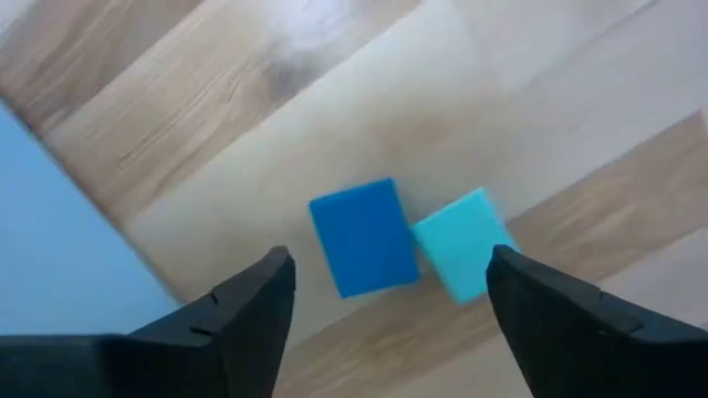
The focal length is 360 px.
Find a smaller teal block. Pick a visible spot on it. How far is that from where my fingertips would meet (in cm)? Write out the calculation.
Where the fingertips would meet: at (390, 265), depth ≈ 11.0 cm
Smaller teal block: at (462, 243), depth ≈ 13.1 cm
Ahead = object depth - fingertip depth = 13.1 - 11.0 = 2.1 cm
Right of the fingertips ≈ 2.8 cm
Down from the fingertips ≈ -0.4 cm
Distance = √(ahead² + right² + down²) = √(2.1² + 2.8² + (-0.4)²) = 3.5 cm
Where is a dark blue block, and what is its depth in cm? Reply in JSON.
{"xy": [363, 237], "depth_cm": 12.9}
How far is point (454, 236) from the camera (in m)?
0.13
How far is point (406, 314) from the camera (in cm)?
16.1
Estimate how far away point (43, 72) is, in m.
0.13
